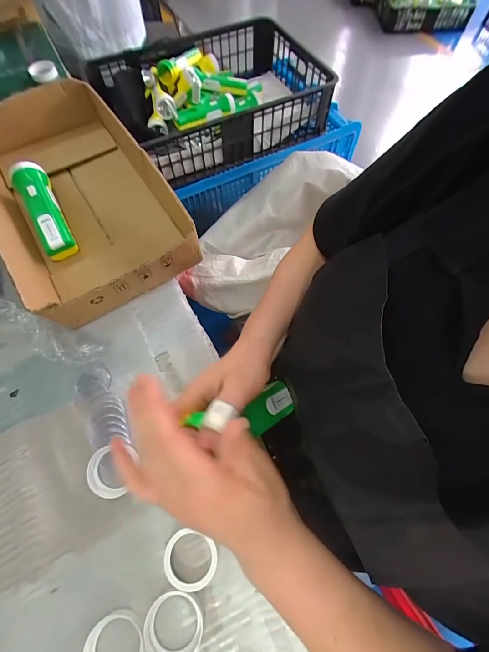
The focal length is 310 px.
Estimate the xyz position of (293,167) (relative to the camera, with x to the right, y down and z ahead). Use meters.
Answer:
(0.119, -0.382, 0.741)

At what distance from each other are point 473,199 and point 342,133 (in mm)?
899

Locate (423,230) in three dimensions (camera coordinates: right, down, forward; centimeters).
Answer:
(12.2, -6.6, 21.0)

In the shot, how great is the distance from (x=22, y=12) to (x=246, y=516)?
3.632 ft

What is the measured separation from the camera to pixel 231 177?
848 millimetres

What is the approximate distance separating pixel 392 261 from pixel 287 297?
5.55 inches

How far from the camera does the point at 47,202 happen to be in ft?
1.534

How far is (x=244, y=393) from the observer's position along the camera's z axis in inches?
10.70

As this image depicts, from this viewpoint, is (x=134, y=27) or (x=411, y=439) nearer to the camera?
(x=411, y=439)

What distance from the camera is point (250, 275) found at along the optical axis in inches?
26.85

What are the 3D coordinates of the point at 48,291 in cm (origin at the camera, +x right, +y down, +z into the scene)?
(-26.3, -4.6, 41.2)

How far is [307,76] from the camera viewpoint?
0.898 metres

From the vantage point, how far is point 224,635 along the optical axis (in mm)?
290

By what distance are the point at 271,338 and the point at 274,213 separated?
0.516 metres

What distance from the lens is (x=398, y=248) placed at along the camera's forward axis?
0.724 feet

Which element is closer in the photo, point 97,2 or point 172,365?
point 172,365

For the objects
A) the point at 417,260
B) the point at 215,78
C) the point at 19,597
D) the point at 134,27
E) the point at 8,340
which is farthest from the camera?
the point at 134,27

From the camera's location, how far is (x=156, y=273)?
40.7 cm

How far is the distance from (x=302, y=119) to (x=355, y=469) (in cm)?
93.0

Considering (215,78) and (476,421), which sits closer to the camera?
(476,421)

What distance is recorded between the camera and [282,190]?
0.731m

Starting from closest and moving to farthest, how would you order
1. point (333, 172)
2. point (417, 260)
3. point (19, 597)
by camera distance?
point (417, 260)
point (19, 597)
point (333, 172)

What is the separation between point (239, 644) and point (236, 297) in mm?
546
